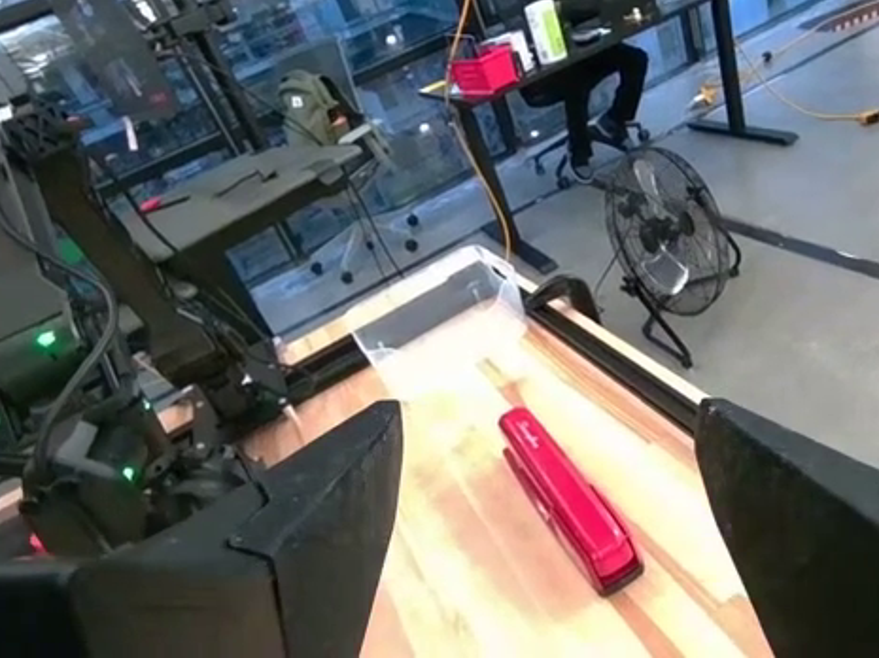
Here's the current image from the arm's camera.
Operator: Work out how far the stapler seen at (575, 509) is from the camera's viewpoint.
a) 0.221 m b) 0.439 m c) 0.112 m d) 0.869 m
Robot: b)
